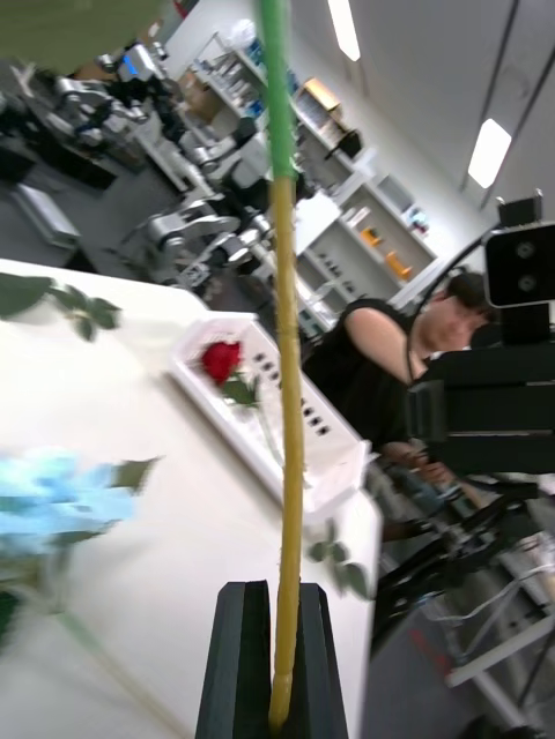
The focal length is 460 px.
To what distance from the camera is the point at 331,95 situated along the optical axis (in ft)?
18.860

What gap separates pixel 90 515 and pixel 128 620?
152mm

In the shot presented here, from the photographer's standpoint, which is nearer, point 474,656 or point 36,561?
point 36,561

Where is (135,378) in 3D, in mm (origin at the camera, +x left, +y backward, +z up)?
(202, -659, -12)

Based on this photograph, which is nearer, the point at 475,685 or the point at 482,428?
the point at 482,428

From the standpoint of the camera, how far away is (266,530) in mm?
639

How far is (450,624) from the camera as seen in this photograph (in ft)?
9.631

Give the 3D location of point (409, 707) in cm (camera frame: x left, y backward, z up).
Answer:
(-58.8, -195.5, -147.6)

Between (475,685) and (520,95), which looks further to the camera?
(520,95)

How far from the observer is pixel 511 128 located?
377.8cm

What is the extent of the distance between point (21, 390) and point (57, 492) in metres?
0.232

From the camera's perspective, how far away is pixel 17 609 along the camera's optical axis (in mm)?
311

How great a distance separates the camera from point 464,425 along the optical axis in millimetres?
240

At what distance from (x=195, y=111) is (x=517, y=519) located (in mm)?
6522

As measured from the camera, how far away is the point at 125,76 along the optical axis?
3.432 metres

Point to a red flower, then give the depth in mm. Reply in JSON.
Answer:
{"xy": [223, 360], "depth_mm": 802}

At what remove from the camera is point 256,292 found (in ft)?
17.972

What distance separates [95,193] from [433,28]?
3.027 meters
